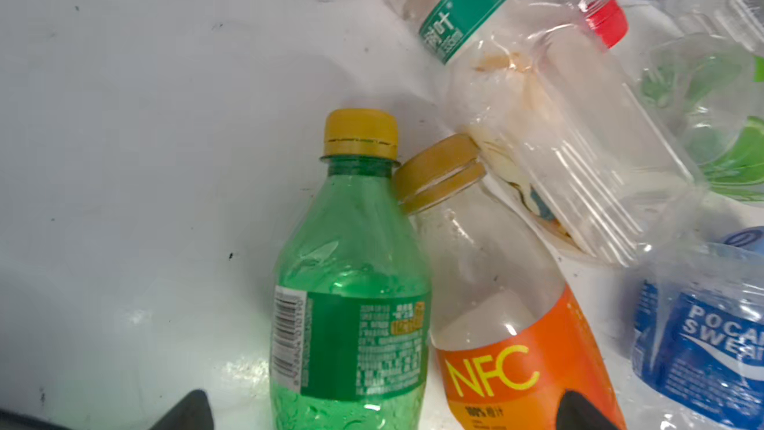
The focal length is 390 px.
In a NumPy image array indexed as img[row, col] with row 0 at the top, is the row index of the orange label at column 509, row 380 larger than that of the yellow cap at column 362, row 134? Yes
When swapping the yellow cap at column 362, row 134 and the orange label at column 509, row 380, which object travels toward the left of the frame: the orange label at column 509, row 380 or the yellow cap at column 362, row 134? The orange label
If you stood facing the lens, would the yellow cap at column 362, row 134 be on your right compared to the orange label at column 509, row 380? Yes
